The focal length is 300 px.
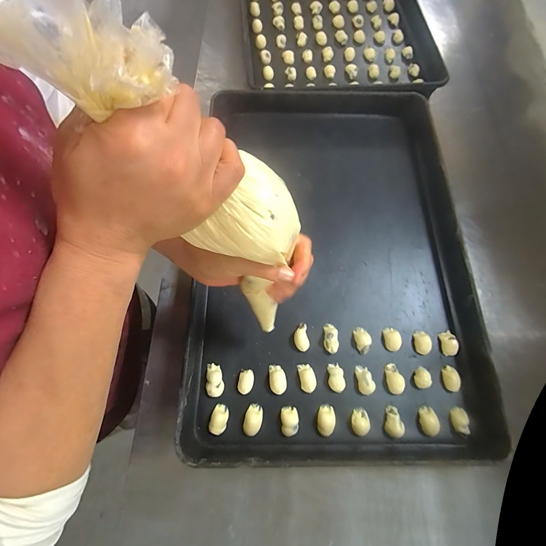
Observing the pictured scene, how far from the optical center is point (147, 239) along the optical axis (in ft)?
0.663

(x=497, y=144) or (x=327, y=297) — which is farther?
(x=497, y=144)

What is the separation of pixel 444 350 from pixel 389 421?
12.5cm

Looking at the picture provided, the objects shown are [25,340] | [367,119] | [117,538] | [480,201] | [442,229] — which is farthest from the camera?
[367,119]

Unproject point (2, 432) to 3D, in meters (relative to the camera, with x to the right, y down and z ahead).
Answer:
(-0.154, 0.091, 0.169)

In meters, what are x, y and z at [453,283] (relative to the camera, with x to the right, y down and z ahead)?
(0.259, 0.015, 0.426)

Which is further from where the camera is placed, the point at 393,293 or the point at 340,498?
the point at 393,293

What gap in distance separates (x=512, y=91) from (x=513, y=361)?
0.524 m

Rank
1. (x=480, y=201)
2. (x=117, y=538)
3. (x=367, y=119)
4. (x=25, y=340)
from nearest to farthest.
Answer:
1. (x=25, y=340)
2. (x=117, y=538)
3. (x=480, y=201)
4. (x=367, y=119)

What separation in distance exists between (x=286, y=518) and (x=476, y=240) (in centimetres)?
47.5

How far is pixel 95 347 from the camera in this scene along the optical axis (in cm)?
19.5

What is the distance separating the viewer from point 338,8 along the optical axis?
26.76 inches

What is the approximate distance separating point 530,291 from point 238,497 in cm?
49.2

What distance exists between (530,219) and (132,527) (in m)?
0.699

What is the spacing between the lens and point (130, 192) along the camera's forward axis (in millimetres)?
168

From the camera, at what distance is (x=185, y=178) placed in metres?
0.177

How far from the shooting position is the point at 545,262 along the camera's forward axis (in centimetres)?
45.3

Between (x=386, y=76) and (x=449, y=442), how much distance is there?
0.657 m

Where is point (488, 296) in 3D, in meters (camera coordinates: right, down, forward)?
(0.320, 0.034, 0.440)

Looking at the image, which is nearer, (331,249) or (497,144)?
(331,249)

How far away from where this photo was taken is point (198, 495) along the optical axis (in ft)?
1.165

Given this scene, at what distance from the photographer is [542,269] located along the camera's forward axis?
0.449 m

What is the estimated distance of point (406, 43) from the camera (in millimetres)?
627
